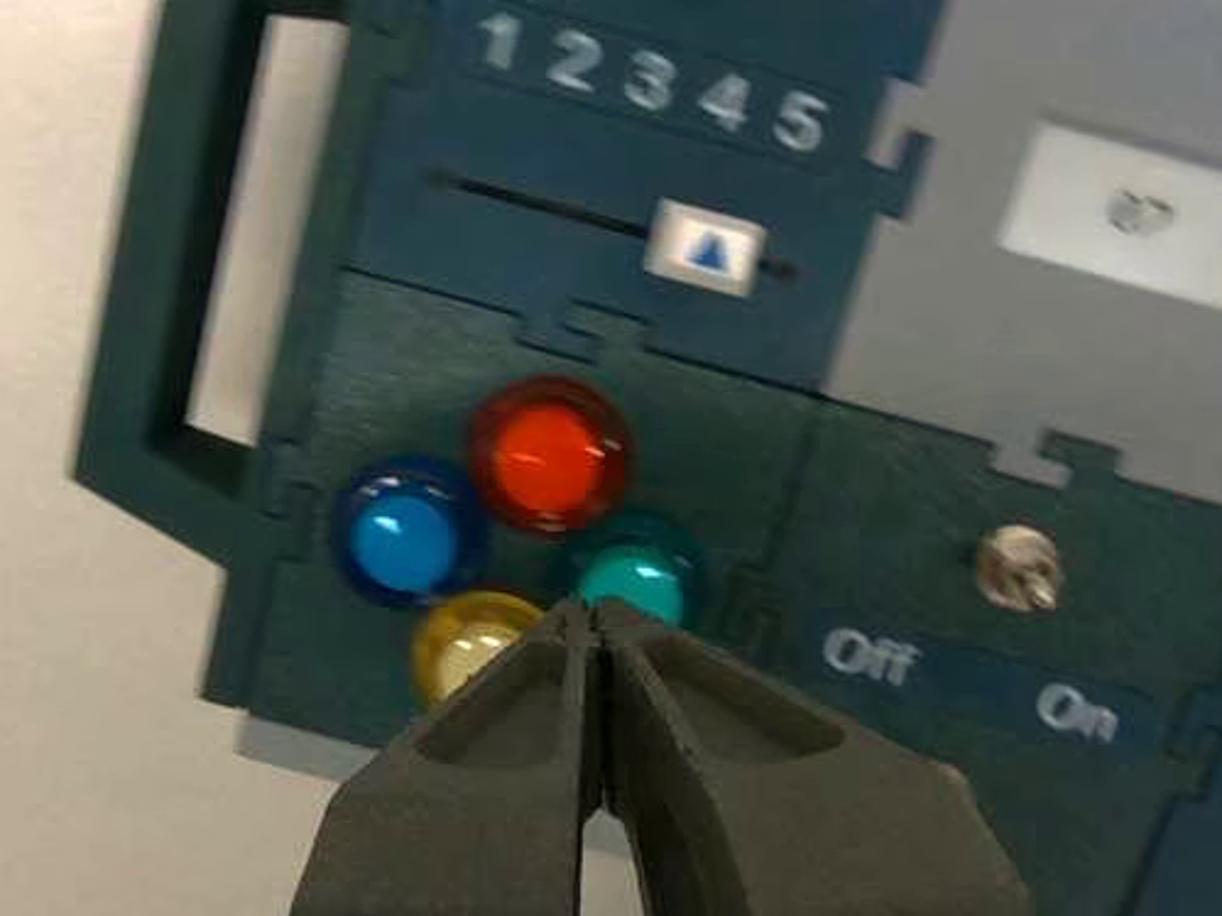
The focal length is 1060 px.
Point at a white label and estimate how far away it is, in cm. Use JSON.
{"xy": [1149, 219], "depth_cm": 17.0}
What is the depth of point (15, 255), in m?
0.301
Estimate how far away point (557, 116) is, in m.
0.172
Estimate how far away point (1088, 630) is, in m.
0.183
